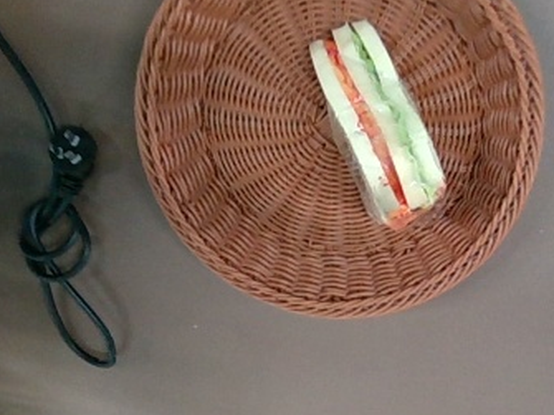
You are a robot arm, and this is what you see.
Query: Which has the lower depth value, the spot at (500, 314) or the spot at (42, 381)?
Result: The spot at (500, 314).
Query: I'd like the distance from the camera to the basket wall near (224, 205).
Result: About 53.5 cm.
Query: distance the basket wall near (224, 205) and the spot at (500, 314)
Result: About 25.6 cm.
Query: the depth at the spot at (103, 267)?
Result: About 59.8 cm.
